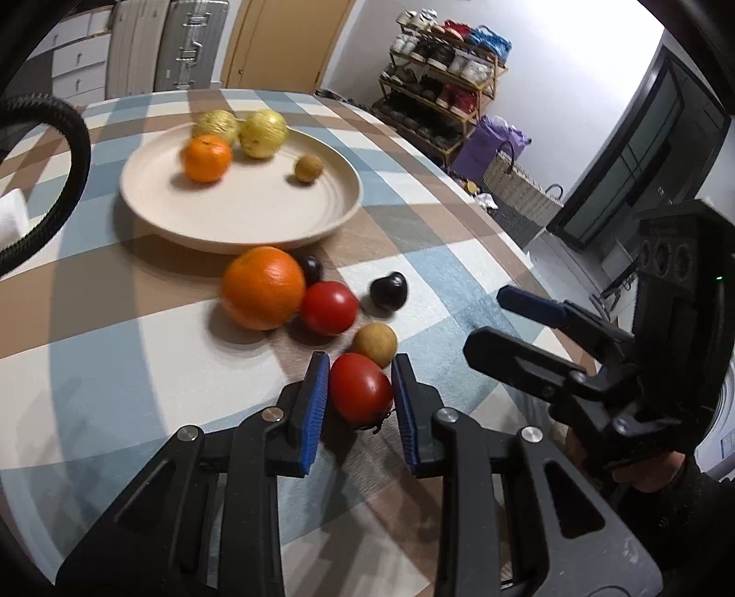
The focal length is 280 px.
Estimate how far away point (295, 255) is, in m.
0.186
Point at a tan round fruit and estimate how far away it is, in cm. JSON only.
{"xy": [375, 345], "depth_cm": 14.1}
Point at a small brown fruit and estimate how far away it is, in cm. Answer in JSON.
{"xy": [309, 169], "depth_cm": 22.9}
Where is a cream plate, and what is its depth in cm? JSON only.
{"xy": [257, 211], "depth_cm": 19.8}
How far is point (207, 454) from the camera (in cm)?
6.3
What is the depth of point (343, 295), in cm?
14.6
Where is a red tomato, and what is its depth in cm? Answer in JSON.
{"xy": [330, 308], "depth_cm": 14.0}
